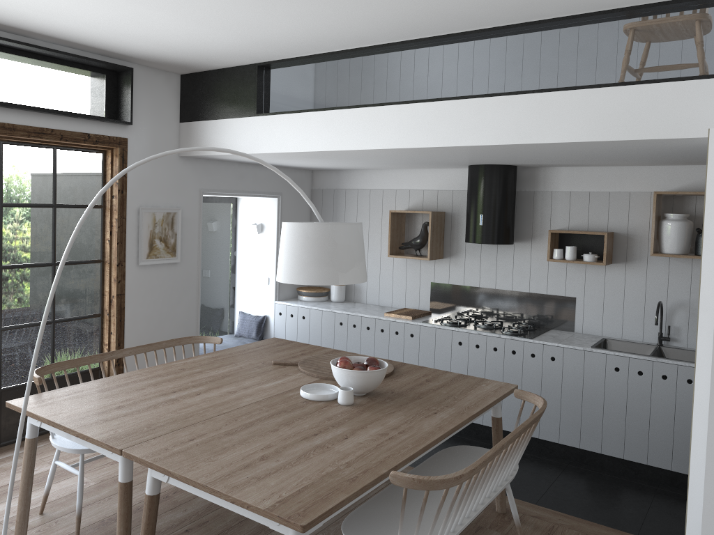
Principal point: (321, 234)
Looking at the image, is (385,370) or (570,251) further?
(570,251)

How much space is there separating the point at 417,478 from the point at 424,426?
2.27ft

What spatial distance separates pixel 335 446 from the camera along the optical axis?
2.59 meters

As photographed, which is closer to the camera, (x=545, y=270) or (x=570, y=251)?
(x=570, y=251)

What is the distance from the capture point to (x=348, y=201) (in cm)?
655

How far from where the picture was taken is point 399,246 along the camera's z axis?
6.01 m

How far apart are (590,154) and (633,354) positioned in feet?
5.02

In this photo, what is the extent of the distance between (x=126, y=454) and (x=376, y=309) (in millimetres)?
3855

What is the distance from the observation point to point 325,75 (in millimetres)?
4456

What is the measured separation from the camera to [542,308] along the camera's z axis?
537 centimetres

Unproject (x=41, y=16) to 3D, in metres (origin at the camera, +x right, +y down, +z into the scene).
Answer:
(-1.68, -1.31, 3.68)

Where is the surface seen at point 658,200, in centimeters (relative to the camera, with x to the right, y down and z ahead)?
(256, -25, 468)

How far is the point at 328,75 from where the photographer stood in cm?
444

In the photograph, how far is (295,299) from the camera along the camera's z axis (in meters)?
6.57

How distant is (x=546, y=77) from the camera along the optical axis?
3.54 metres

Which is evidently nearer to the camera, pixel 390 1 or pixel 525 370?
pixel 390 1

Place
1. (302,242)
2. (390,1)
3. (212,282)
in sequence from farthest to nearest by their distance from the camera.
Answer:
(212,282) → (390,1) → (302,242)

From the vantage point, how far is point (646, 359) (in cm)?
439

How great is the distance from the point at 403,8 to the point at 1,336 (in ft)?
11.3

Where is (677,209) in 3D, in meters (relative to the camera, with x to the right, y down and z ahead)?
(2.75, -0.19, 4.75)

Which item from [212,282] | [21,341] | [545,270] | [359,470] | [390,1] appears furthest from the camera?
[212,282]

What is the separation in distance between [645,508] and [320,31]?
3.71m

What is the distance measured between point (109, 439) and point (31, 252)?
230cm
